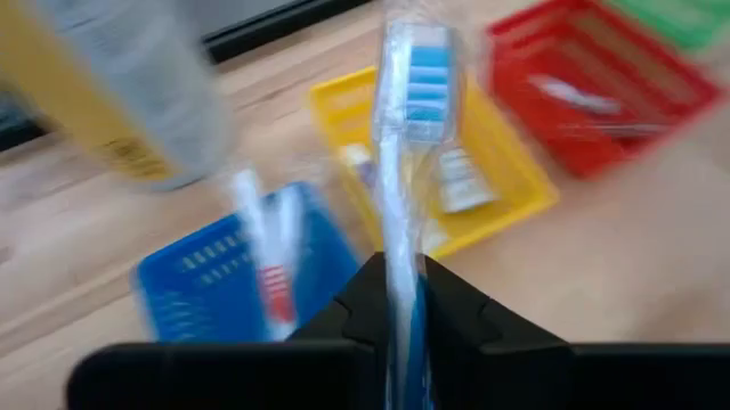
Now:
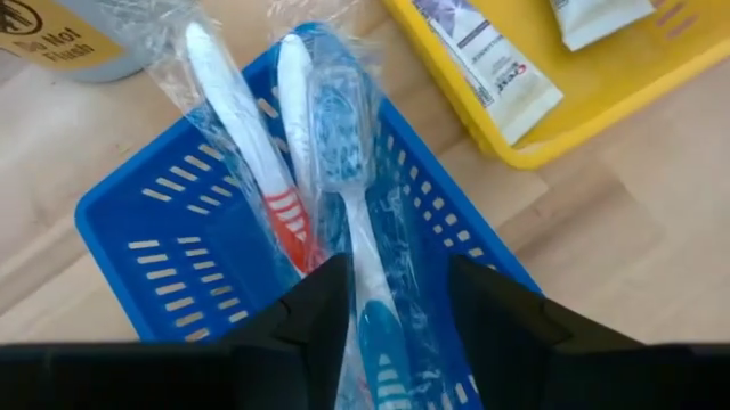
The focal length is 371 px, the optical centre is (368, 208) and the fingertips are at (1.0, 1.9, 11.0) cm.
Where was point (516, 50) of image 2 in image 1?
[424, 209]
